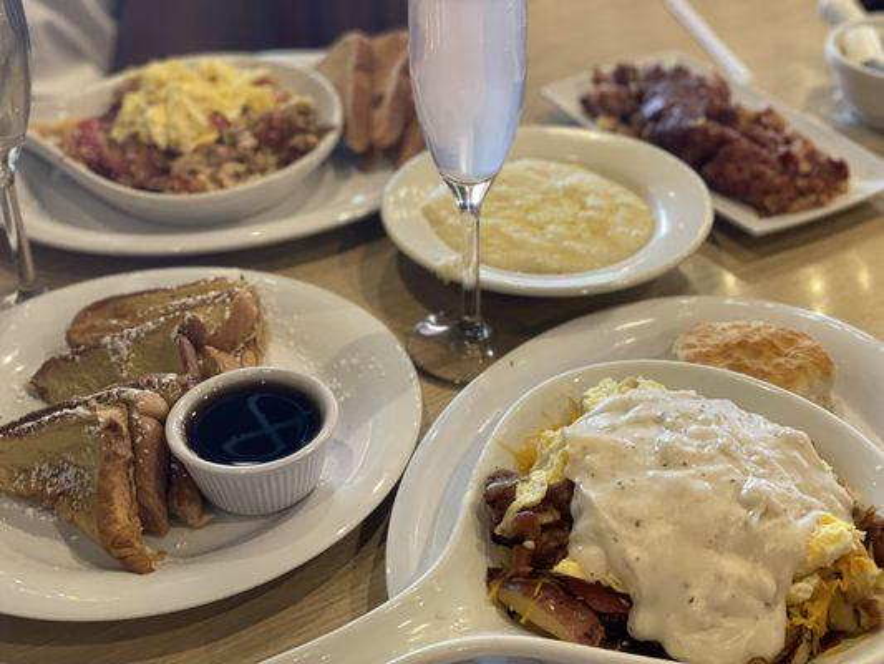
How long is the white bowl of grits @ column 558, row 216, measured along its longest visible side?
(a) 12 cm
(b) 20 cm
(b) 20 cm
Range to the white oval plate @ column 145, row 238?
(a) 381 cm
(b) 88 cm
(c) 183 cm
(b) 88 cm
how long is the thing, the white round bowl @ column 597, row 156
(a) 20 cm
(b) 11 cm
(a) 20 cm
